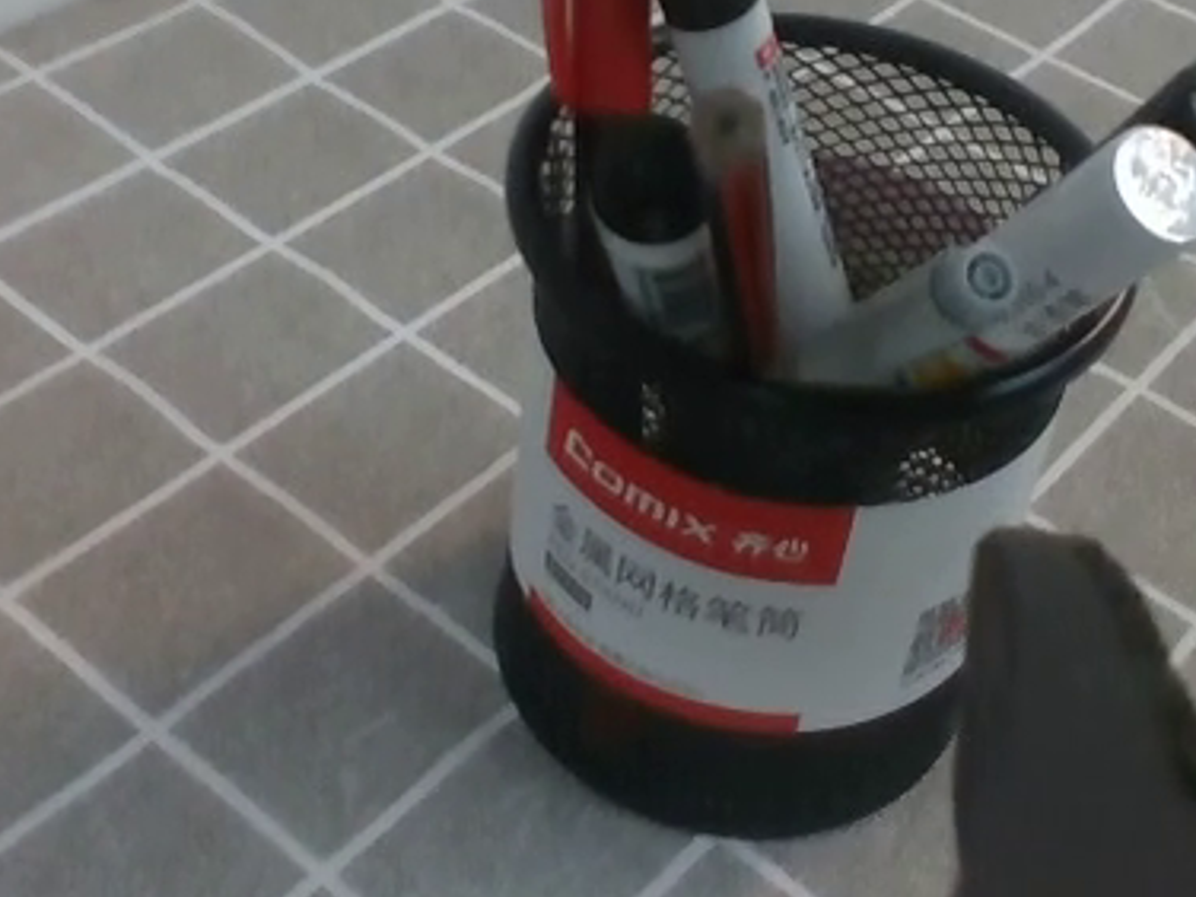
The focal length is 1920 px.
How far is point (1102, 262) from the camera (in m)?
0.224
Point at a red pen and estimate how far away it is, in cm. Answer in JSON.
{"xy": [593, 4], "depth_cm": 27.2}
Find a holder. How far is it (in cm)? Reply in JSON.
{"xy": [720, 545], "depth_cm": 26.3}
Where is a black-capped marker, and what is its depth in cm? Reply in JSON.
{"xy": [704, 20], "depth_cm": 27.1}
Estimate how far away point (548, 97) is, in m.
0.284
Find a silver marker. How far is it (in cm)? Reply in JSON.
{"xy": [1070, 246], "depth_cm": 22.5}
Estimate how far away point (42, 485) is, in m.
0.347
